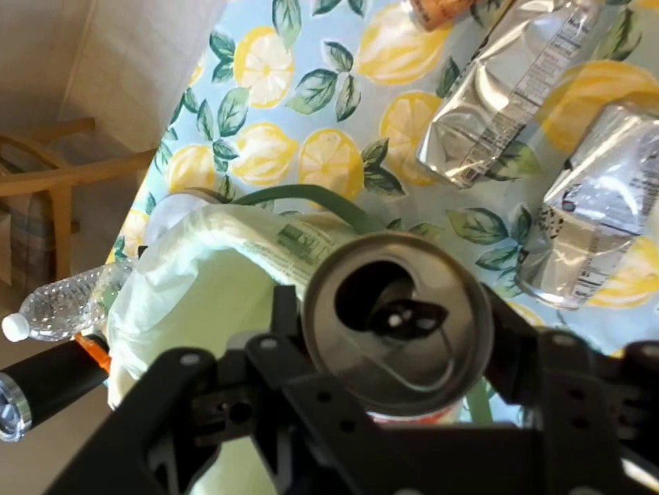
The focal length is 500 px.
Query: Which sits further from the lens, the spot at pixel (317,113) or the spot at pixel (485,113)?
Result: The spot at pixel (317,113)
Query: Which is the far one, the spot at pixel (404,224) or the spot at pixel (59,114)?
Result: The spot at pixel (59,114)
Query: which one is more distant the spot at pixel (362,377) or the spot at pixel (622,465)
Result: The spot at pixel (362,377)
Query: does the camera sit more than 5.1 centimeters from the spot at pixel (178,392)
Return a boolean.
Result: True
Query: Estimate the distance that separates the spot at pixel (404,224) and the spot at pixel (317,113).
Result: 14 centimeters
